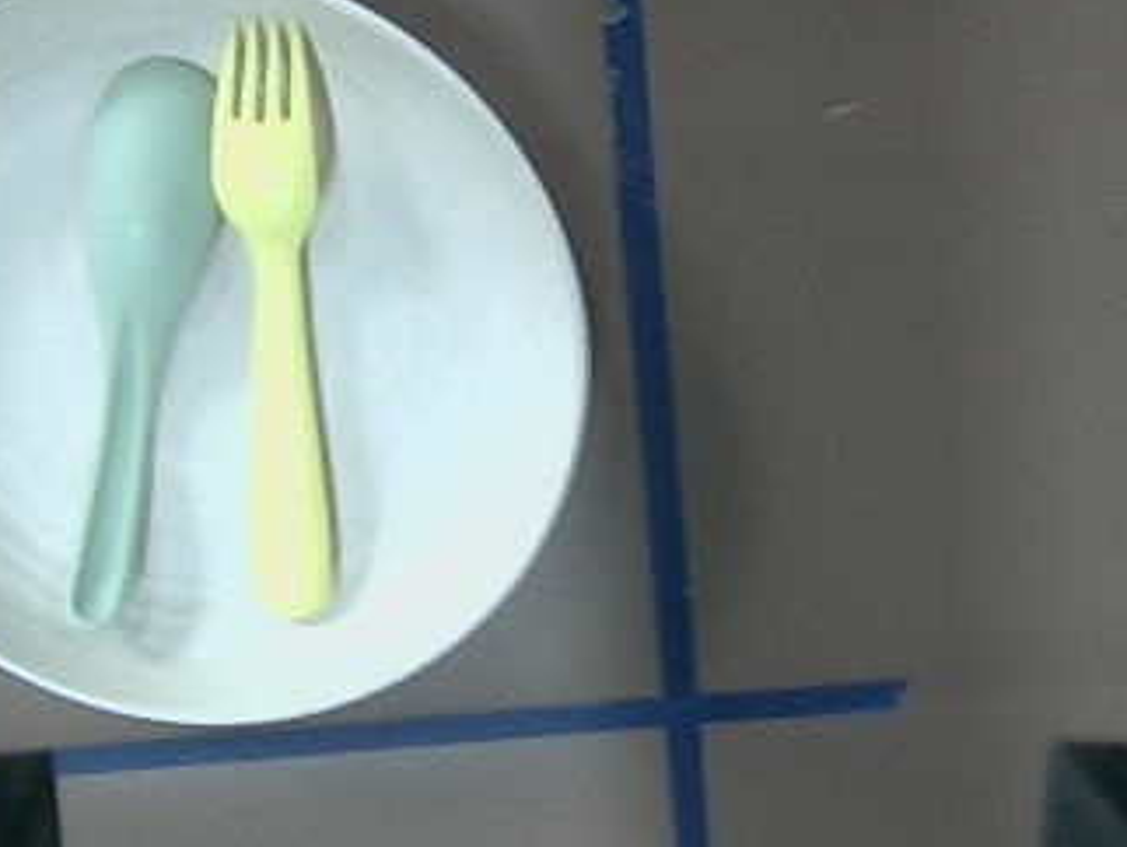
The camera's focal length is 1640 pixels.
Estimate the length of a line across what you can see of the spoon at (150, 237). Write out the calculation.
Physical span ≈ 13.4 cm
Edge pixels: (140, 556), (156, 59)
Apparent span = √((156 − 140)² + (556 − 59)²) = 497 px
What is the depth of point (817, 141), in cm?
40.2
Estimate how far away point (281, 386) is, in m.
0.418
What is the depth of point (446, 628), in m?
0.425
